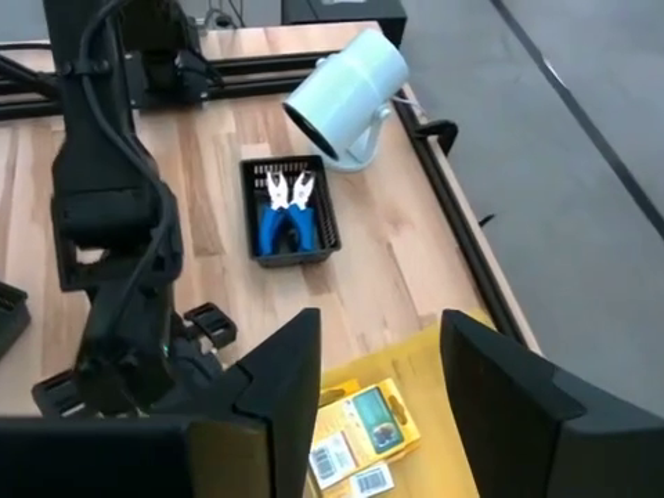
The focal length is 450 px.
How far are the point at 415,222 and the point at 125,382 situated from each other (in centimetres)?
44.4

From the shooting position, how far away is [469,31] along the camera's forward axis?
7.832 ft

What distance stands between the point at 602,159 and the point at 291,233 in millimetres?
1939

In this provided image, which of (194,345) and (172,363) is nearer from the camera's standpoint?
(172,363)

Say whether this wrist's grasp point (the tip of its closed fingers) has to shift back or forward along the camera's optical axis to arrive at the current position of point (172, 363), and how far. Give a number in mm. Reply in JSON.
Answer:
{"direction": "forward", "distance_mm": 261}

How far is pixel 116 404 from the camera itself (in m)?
0.35

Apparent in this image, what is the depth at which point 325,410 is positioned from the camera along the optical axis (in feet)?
1.54

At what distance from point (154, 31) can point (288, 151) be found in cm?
24.6

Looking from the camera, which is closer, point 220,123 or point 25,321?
point 25,321

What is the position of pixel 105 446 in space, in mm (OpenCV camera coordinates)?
(-18, 15, 35)

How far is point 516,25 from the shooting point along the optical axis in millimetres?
2468

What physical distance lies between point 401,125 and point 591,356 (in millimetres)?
1214

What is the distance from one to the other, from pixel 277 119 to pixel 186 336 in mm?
410

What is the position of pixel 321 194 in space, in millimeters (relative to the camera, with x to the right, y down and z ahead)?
(-14, -74, 610)

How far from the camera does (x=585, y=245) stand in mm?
1740

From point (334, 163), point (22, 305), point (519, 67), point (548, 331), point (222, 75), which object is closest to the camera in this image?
point (22, 305)

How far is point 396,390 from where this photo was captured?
48.6 centimetres

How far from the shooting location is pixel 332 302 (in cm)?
57.2

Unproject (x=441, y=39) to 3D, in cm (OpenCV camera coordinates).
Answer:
(57.5, -109.3, 232.5)

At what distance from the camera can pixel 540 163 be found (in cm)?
193.9

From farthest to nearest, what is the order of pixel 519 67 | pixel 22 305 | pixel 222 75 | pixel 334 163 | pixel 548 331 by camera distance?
pixel 519 67, pixel 548 331, pixel 222 75, pixel 334 163, pixel 22 305

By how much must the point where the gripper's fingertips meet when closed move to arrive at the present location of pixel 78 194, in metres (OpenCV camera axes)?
(-0.197, -0.059, 0.219)

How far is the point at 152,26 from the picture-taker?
24.36 inches

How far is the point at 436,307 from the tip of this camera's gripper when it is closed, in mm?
495

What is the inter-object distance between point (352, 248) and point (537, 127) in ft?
5.91

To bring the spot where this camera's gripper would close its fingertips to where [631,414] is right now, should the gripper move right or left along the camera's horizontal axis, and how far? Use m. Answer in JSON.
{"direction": "right", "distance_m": 0.027}

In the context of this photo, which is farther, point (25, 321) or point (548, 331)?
point (548, 331)
